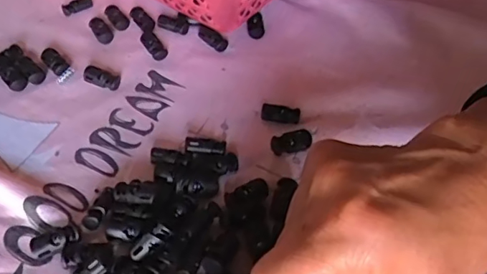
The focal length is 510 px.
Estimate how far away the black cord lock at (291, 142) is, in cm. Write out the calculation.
Opposite edges: (270, 148), (312, 137)
True span ≈ 3.0 cm
Span in the image = √((312 - 270)² + (148 - 137)²) = 43 px
Distance from the camera = focal length · true span / span in the image = 510 · 3.0 / 43 = 35.6 cm
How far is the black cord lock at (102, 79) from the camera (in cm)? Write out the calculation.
Opposite edges: (83, 72), (120, 84)
True span ≈ 3.0 cm
Span in the image = √((120 - 83)² + (84 - 72)²) = 39 px
Distance from the camera = focal length · true span / span in the image = 510 · 3.0 / 39 = 39.2 cm
